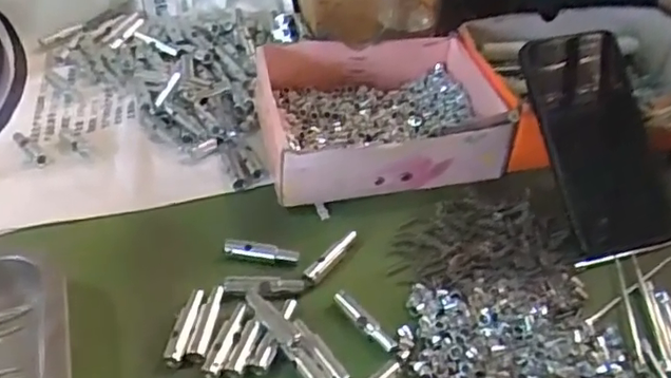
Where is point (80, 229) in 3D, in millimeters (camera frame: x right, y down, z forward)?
(-182, 29, 451)

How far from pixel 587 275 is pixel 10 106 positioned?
49.6 centimetres

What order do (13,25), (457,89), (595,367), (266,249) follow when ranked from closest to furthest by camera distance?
(595,367) → (266,249) → (457,89) → (13,25)

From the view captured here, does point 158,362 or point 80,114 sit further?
point 80,114

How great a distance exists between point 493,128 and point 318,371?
0.20m

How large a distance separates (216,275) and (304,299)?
0.06 m

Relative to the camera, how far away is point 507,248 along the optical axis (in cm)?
42.2

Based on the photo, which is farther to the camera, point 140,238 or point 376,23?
point 376,23

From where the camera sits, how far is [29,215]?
460 millimetres

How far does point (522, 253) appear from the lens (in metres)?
0.42

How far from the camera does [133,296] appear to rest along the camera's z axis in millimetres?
408

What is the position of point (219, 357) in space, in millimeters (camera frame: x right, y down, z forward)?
(-67, 98, 367)

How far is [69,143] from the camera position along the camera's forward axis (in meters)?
0.51

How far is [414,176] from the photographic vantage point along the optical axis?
1.508 feet

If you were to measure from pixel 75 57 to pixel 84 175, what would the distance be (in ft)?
0.56

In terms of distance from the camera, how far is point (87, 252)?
43.2cm

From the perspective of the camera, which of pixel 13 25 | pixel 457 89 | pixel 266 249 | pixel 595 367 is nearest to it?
pixel 595 367

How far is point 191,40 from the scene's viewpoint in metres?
0.61

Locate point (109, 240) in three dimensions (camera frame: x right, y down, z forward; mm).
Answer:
(-159, 36, 442)

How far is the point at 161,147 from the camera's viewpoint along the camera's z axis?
1.668ft

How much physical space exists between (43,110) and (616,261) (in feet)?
1.57

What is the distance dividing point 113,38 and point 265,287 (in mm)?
348

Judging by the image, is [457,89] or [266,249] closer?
[266,249]
